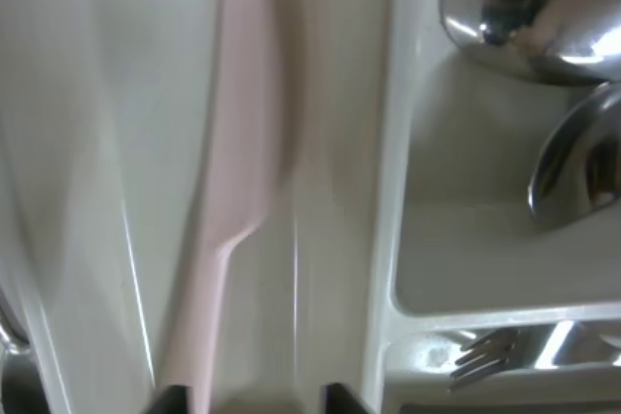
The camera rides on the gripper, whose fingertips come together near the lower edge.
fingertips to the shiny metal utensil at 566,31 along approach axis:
7.5 cm
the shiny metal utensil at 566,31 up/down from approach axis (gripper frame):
6.7 cm up
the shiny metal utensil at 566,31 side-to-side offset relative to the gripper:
8.7 cm right
